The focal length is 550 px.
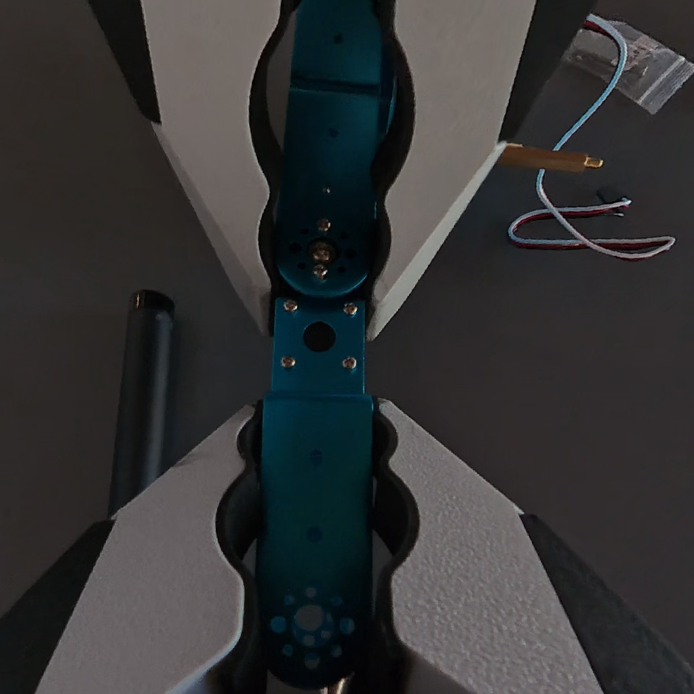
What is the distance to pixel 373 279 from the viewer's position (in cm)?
14.4

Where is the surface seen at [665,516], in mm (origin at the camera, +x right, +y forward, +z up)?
(117, 197, -64)

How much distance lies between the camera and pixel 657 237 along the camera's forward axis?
268 millimetres

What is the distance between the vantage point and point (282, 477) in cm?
11.8

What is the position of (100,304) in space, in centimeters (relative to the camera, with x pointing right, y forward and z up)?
(-9.9, 22.2, 1.5)

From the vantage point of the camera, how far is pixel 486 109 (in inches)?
4.69

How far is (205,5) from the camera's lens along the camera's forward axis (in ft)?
0.35

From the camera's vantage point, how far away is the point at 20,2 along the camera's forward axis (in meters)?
0.31

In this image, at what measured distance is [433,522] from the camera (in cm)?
8.9

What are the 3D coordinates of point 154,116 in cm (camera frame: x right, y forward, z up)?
(-3.8, 11.8, 4.3)

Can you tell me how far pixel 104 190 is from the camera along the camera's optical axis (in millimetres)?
252

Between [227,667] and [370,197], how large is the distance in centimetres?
12.1

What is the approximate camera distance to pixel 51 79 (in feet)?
0.93
